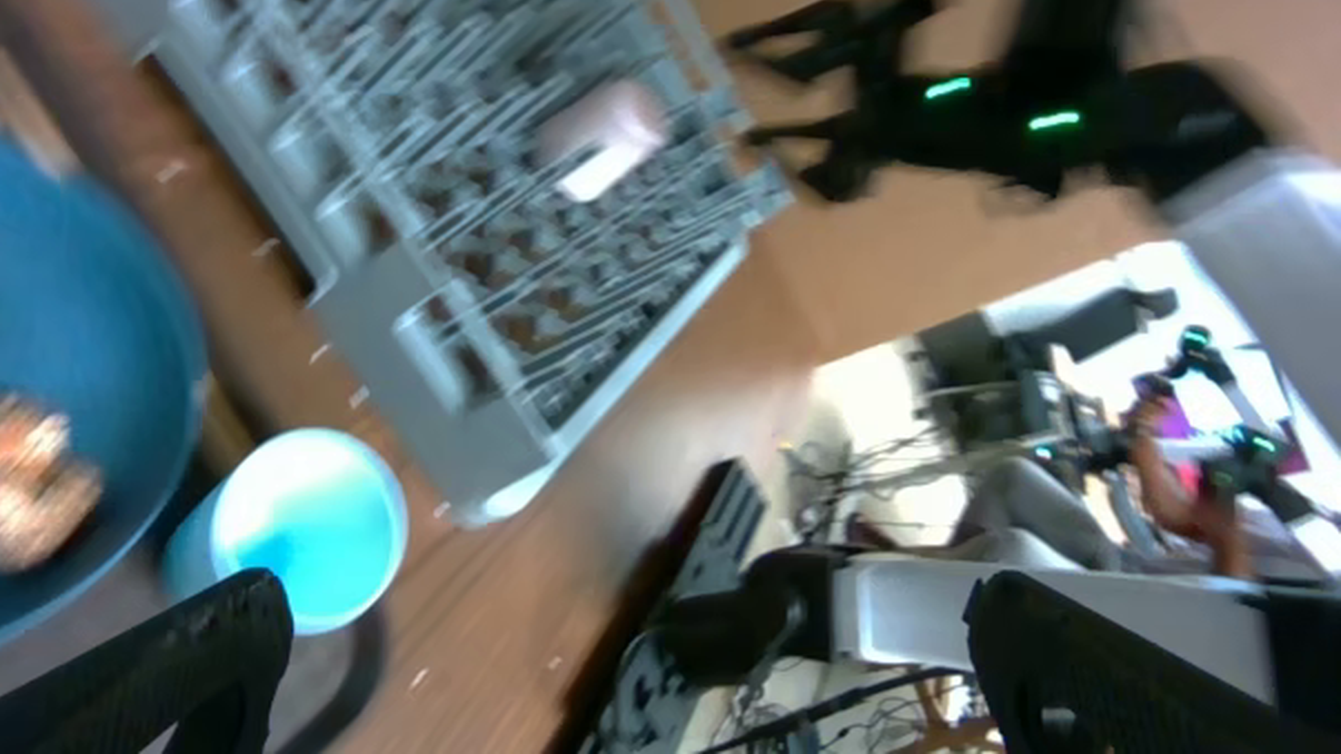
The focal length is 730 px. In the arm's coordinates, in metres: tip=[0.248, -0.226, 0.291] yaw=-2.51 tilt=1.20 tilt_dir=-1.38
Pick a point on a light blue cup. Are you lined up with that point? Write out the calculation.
Light blue cup: at (299, 534)
Going straight down, the gripper lands at: (29, 716)
Gap right in the image ≈ 0.069 m
Gap up in the image ≈ 0.079 m
Image right, in the arm's axes = (cos(yaw), sin(yaw)) = (cos(-2.51), sin(-2.51)) = (-0.807, -0.590)
Image up, in the arm's axes = (-sin(yaw), cos(yaw)) = (0.590, -0.807)
Move = gap right × image right + gap up × image up = 0.069 × (-0.807, -0.590) + 0.079 × (0.590, -0.807) = (-0.009, -0.104) m
Goal = tip + move = (0.248, -0.226) + (-0.009, -0.104) = (0.239, -0.330) m
Distance to move = √((-0.009)² + (-0.104)²) = 0.104 m
Lined up (within 0.02 m)? 0.104 ≥ 0.02, so no
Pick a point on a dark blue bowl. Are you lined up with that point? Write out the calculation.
Dark blue bowl: at (30, 334)
Going straight down, the gripper lands at: (29, 716)
Gap right in the image ≈ -0.054 m
Gap up in the image ≈ 0.141 m
Image right, in the arm's axes = (cos(yaw), sin(yaw)) = (cos(-2.51), sin(-2.51)) = (-0.807, -0.590)
Image up, in the arm's axes = (-sin(yaw), cos(yaw)) = (0.590, -0.807)
Move = gap right × image right + gap up × image up = -0.054 × (-0.807, -0.590) + 0.141 × (0.590, -0.807) = (0.127, -0.082) m
Goal = tip + move = (0.248, -0.226) + (0.127, -0.082) = (0.375, -0.308) m
Distance to move = √(0.127² + (-0.082)²) = 0.151 m
Lined up (within 0.02 m)? 0.151 ≥ 0.02, so no
